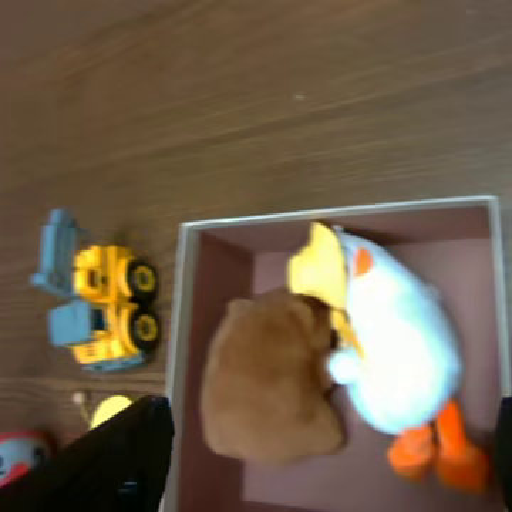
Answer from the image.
How far to the left or right of where the gripper is pointing is the brown plush at pixel column 270, row 420, in cm? Digits only. Count left as positive. Answer: 3.4
How far to the left or right of where the gripper is pointing is the yellow toy at pixel column 104, row 324, in cm? Digits only. Use signs: + is left. Answer: 17.7
Tell me how much farther the gripper must advance to line up with the yellow toy at pixel column 104, row 324. I need it in cm. Digits only. Answer: 23.5
